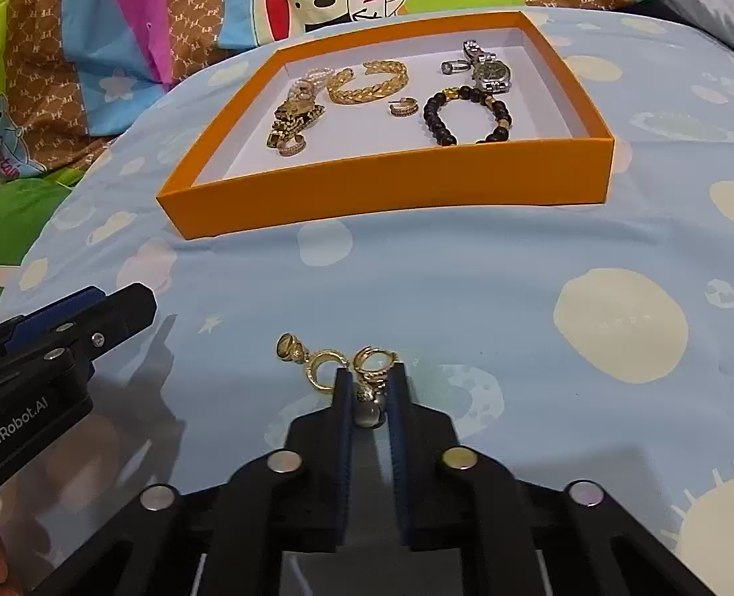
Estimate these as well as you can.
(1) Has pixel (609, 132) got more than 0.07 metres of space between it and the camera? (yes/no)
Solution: Yes.
